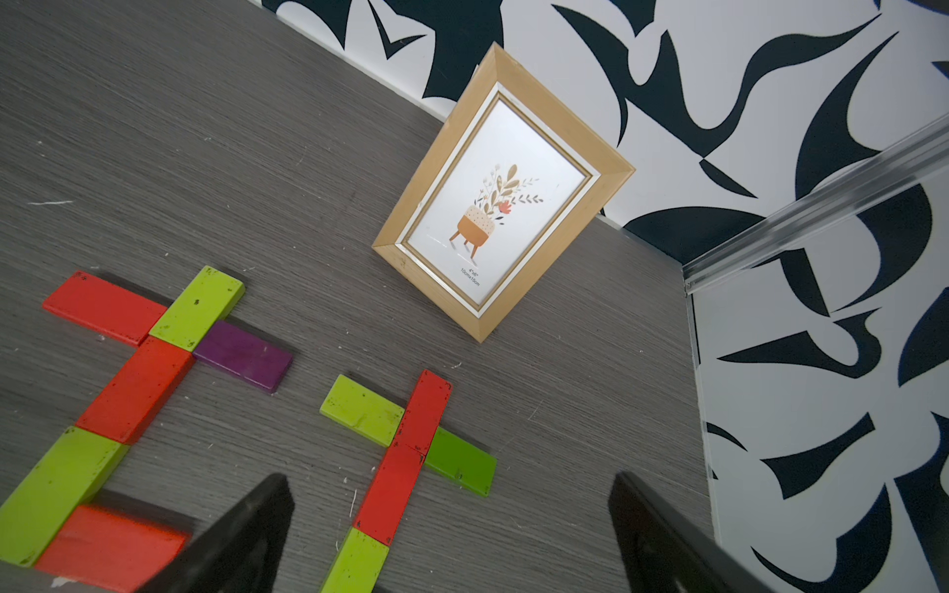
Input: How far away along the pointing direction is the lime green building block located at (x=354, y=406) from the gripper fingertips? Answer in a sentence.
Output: For the fingertips to be even with the lime green building block located at (x=354, y=406), the arm must advance 13.3 centimetres.
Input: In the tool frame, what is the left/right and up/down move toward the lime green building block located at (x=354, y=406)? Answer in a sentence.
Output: The in-plane displacement from the gripper axis to the lime green building block located at (x=354, y=406) amounts to 8.2 centimetres to the left and 9.7 centimetres down.
